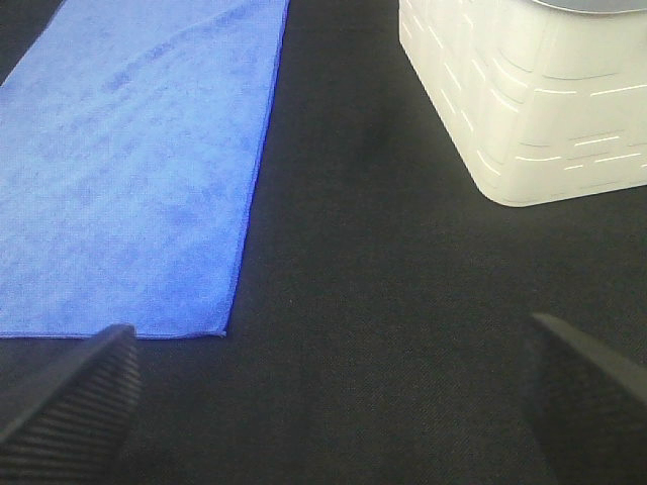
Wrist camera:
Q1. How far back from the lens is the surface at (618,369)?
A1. 9.0 cm

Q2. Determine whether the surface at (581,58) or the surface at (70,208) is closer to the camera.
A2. The surface at (581,58)

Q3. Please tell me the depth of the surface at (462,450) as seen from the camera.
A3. 33.9 cm

